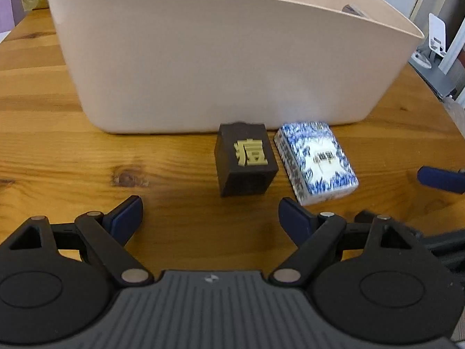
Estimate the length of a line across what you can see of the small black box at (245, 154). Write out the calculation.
True span ≈ 5.0 cm
Edge pixels: (241, 122), (250, 194)
Apparent span = √((250 - 241)² + (194 - 122)²) = 73 px
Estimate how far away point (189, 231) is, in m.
0.156
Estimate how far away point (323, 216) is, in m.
0.100
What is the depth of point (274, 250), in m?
0.154
